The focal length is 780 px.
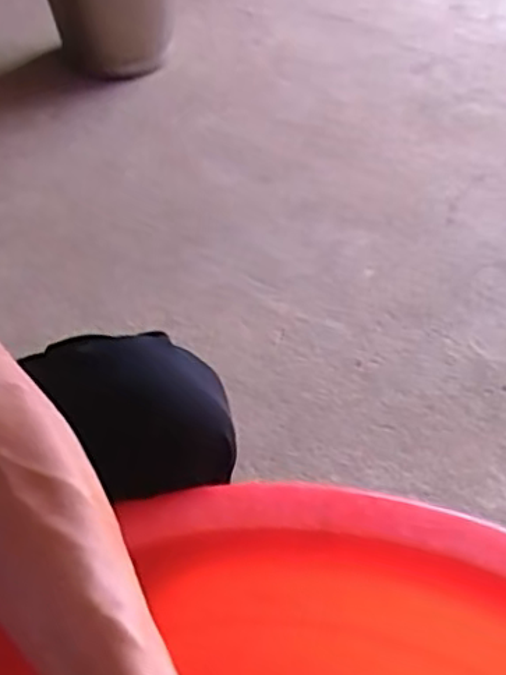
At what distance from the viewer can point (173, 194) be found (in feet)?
4.269

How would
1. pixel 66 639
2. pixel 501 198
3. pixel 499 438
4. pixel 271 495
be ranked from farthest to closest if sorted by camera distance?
pixel 501 198 > pixel 499 438 > pixel 271 495 > pixel 66 639

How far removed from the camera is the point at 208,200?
1296 mm

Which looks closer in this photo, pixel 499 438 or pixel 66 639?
pixel 66 639

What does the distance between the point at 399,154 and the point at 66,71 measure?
0.640 m

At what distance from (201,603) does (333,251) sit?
87.1 cm

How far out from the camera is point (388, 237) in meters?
1.251

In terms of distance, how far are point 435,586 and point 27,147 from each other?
1164 millimetres

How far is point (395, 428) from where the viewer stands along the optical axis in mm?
1015

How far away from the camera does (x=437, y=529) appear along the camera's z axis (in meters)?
0.382

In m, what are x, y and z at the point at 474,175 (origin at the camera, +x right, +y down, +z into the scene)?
(0.362, -0.262, 1.341)

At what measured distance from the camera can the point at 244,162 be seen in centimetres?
136.3

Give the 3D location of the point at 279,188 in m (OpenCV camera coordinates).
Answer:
(0.042, -0.237, 1.307)

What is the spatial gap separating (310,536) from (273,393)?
25.62 inches

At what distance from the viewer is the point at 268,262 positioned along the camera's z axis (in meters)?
1.203

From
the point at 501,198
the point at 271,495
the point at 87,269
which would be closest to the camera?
the point at 271,495

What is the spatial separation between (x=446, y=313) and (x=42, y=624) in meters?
0.920

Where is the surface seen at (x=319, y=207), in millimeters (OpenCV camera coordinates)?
(105, -204, 1283)

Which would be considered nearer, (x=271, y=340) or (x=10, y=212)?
(x=271, y=340)

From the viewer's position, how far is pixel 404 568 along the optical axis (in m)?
0.384

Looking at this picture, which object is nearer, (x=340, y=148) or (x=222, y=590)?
(x=222, y=590)

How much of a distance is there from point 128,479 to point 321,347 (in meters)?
0.714

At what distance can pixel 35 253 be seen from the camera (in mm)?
1216
